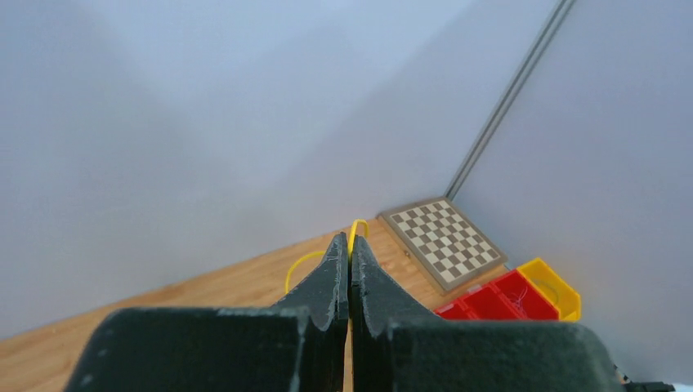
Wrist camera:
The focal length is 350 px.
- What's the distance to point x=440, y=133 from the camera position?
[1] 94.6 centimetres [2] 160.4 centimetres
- [1] 94.6 centimetres
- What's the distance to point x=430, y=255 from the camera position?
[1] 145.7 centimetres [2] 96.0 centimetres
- [2] 96.0 centimetres
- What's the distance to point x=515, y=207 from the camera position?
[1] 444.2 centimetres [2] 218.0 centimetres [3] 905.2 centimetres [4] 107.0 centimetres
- [4] 107.0 centimetres
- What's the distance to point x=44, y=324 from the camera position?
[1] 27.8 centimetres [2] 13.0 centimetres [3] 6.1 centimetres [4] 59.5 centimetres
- [4] 59.5 centimetres
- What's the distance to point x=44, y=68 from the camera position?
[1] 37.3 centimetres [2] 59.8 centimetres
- [1] 37.3 centimetres
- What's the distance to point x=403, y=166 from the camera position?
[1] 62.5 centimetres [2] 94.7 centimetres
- [2] 94.7 centimetres
